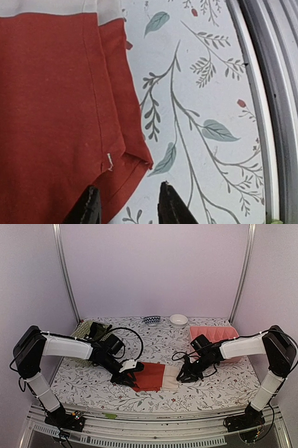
> Where does the red cloth located at [21, 111] sit laterally compared with the fingertips, in mm? A rough figure will do. Number only. Positive means left.
76
> how much further does the gripper need to advance to be level with the red cloth located at [21, 111]
I need it in mm. A rough figure will do. Number only.
56
> vertical offset, wrist-cam image, gripper line to the red cloth located at [21, 111]
I need it in mm. A rough figure will do. Number only. Count down as positive.
-8
